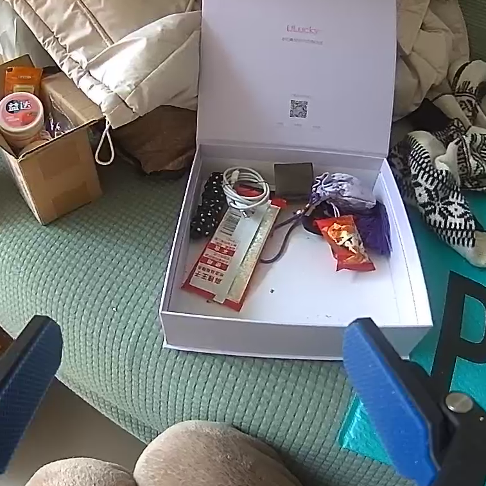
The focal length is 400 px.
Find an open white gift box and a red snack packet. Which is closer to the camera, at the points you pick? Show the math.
Open white gift box: at (293, 335), depth ~ 29.6 cm
Red snack packet: at (346, 245), depth ~ 37.1 cm
Compare the depths: 29.6 < 37.1
Closer to the camera: open white gift box
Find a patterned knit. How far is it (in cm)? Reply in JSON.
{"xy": [466, 158], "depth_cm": 43.9}
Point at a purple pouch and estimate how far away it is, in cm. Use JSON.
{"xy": [345, 194], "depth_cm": 41.0}
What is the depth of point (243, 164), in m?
0.466
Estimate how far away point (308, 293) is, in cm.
37.0
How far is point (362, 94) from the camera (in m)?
0.414
